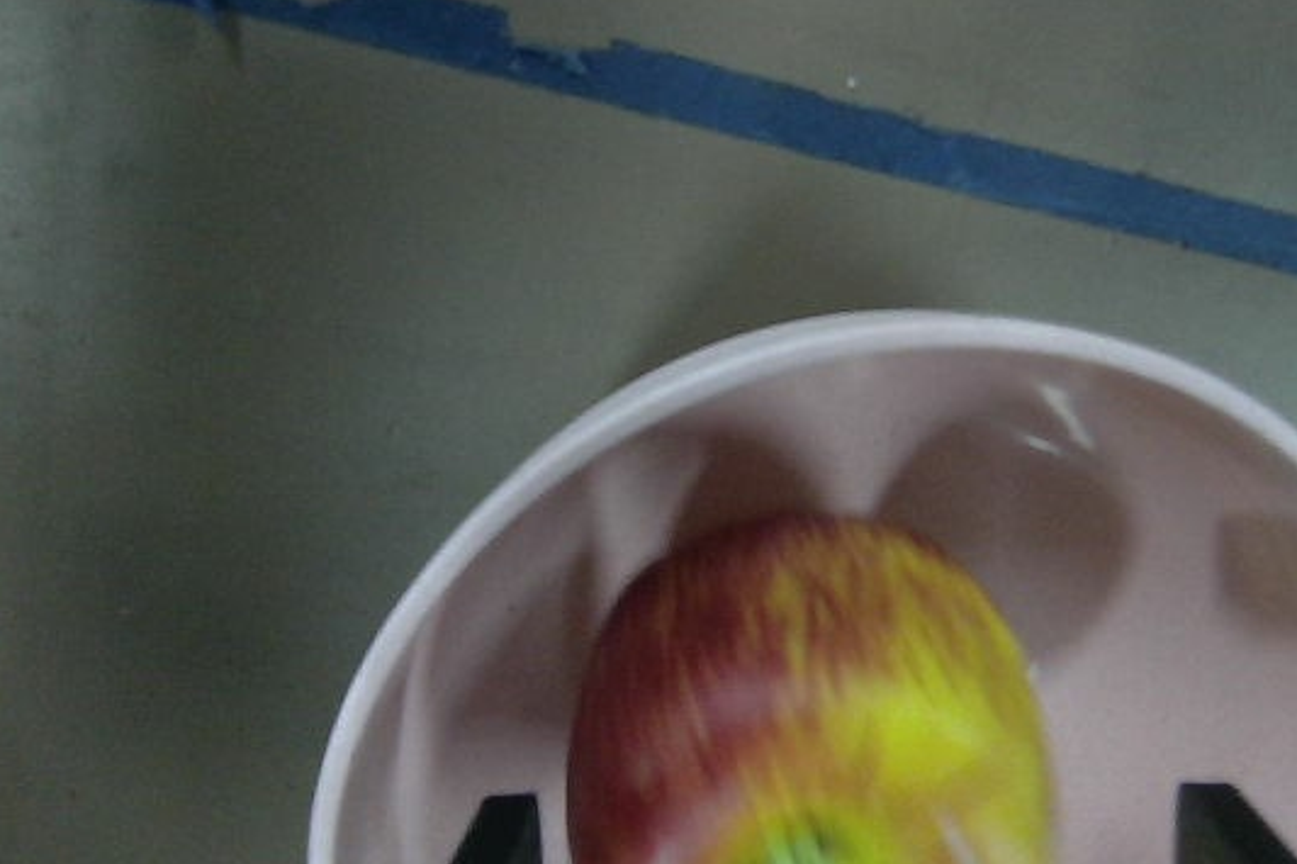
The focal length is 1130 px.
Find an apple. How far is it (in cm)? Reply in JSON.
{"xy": [813, 799], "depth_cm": 14.7}
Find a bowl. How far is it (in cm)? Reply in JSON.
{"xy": [1208, 599], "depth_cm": 18.8}
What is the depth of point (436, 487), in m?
0.193
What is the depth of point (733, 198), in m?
0.184
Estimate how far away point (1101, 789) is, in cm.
20.1
